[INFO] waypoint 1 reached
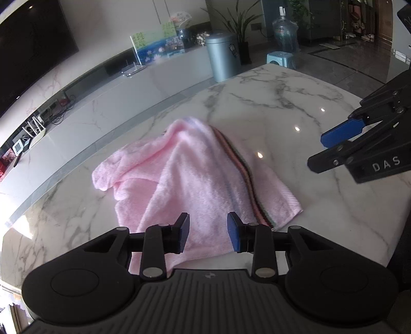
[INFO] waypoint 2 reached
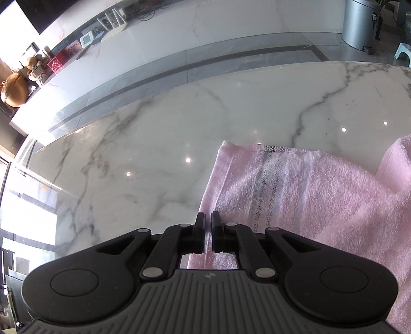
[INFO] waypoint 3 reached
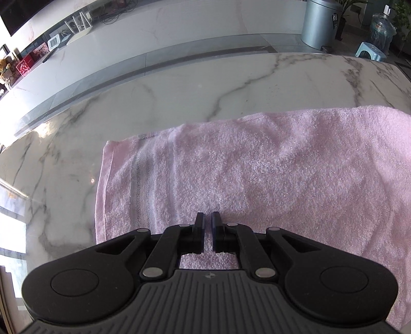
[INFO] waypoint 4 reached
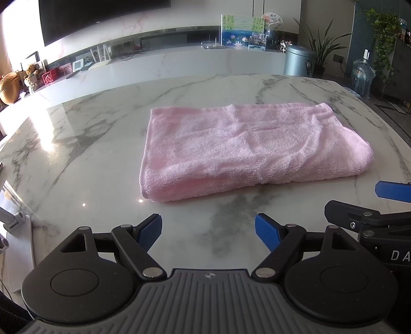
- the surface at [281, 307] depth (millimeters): 44
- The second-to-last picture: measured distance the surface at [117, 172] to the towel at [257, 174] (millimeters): 137
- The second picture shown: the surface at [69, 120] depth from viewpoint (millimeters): 1009
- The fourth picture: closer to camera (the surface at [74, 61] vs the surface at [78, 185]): surface at [78, 185]
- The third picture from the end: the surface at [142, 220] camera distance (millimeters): 170
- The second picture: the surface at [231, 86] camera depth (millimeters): 216
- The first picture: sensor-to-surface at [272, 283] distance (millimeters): 54
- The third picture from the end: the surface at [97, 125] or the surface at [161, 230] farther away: surface at [97, 125]
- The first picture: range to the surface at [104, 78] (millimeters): 1174
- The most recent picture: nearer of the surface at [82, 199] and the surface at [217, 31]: surface at [82, 199]
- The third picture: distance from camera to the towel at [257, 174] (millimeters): 162
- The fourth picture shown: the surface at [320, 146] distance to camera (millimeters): 204
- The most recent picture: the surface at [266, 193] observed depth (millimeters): 191
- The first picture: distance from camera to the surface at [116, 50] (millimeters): 1067
